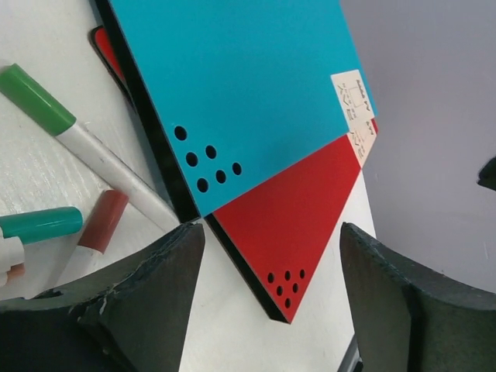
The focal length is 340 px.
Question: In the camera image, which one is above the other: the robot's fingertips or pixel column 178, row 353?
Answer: the robot's fingertips

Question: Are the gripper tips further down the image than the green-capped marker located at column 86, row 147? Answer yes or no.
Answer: yes

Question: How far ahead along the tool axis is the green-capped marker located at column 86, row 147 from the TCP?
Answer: roughly 3.3 centimetres

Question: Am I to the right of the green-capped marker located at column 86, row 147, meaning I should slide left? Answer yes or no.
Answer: yes

